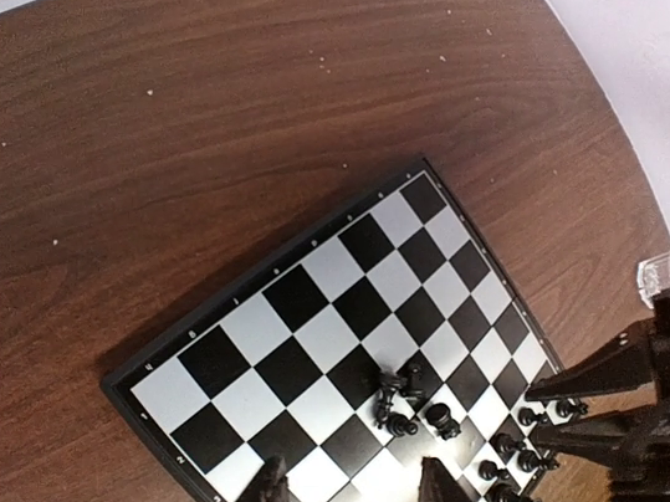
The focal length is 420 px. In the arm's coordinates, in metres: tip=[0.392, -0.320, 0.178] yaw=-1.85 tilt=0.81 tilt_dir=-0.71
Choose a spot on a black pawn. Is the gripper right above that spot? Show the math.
Black pawn: pixel (402, 426)
Where the gripper would land: (252, 420)
Gap right in the picture ~ 0.093 m
Gap up in the picture ~ -0.005 m
Picture right, in the arm's axes = (cos(yaw), sin(yaw)) = (cos(-1.85), sin(-1.85)) = (-0.276, -0.961)
Picture up, in the arm's axes = (-sin(yaw), cos(yaw)) = (0.961, -0.276)
Move = gap right * picture right + gap up * picture up = 0.093 * (-0.276, -0.961) + (-0.005) * (0.961, -0.276) = (-0.030, -0.088) m
Goal = tip + move = (0.392, -0.320) + (-0.030, -0.088) = (0.362, -0.408) m
Distance to move = sqrt((-0.030)**2 + (-0.088)**2) = 0.093 m
Lined up (within 0.02 m)? 0.093 >= 0.02, so no
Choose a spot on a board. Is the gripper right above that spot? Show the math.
Board: pixel (393, 283)
Where the gripper would land: (252, 420)
Gap right in the picture ~ 0.092 m
Gap up in the picture ~ 0.091 m
Picture right, in the arm's axes = (cos(yaw), sin(yaw)) = (cos(-1.85), sin(-1.85)) = (-0.276, -0.961)
Picture up, in the arm's axes = (-sin(yaw), cos(yaw)) = (0.961, -0.276)
Move = gap right * picture right + gap up * picture up = 0.092 * (-0.276, -0.961) + 0.091 * (0.961, -0.276) = (0.062, -0.114) m
Goal = tip + move = (0.392, -0.320) + (0.062, -0.114) = (0.454, -0.434) m
Distance to move = sqrt(0.062**2 + (-0.114)**2) = 0.130 m
Lined up (within 0.02 m)? 0.130 >= 0.02, so no
